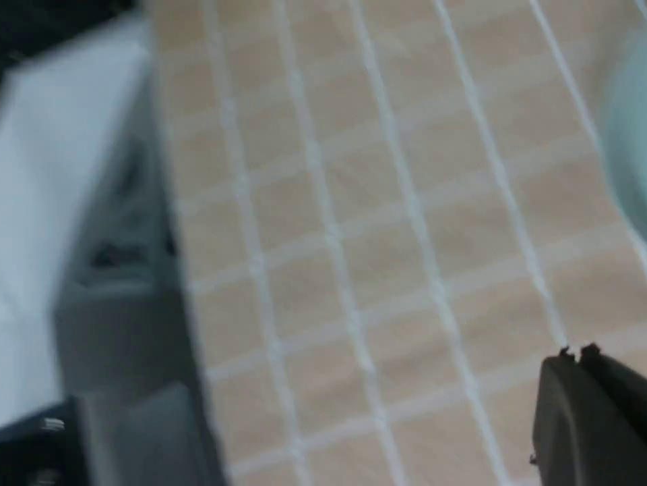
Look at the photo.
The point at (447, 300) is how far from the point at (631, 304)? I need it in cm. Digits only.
7.2
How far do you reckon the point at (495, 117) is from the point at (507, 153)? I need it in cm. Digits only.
1.8
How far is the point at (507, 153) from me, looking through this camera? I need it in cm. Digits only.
27.0
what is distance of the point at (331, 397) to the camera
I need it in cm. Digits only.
27.5
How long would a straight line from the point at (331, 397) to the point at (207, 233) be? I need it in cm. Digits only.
10.5
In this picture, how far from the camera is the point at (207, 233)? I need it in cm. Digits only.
31.3
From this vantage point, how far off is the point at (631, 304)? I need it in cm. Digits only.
24.2
